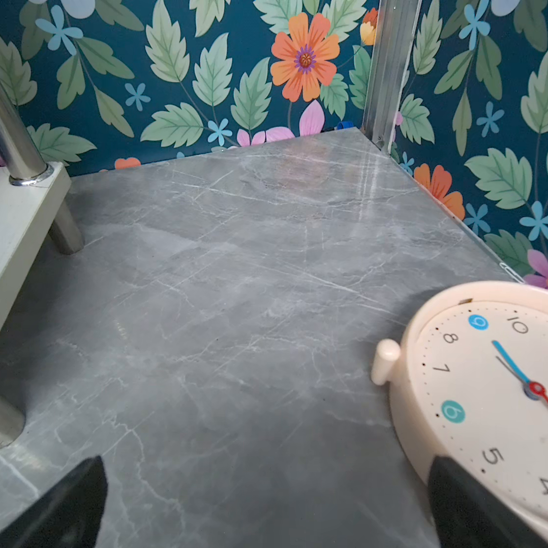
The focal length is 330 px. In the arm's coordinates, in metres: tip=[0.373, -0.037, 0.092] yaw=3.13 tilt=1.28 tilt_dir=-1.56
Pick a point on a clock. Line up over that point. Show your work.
Clock: at (537, 409)
Where the gripper would land: (275, 539)
Error right in the picture ≈ 0.125 m
Error up in the picture ≈ 0.038 m
Picture right, in the arm's axes = (cos(yaw), sin(yaw)) = (cos(3.13), sin(3.13)) = (-1.000, 0.012)
Picture up, in the arm's axes = (-sin(yaw), cos(yaw)) = (-0.012, -1.000)
Move = error right × picture right + error up × picture up = 0.125 × (-1.000, 0.012) + 0.038 × (-0.012, -1.000) = (-0.125, -0.036) m
New position = tip + move = (0.373, -0.037) + (-0.125, -0.036) = (0.248, -0.073) m
Distance to move = √((-0.125)² + (-0.036)²) = 0.130 m
Already lined up (within 0.02 m)? 0.130 ≥ 0.02, so no
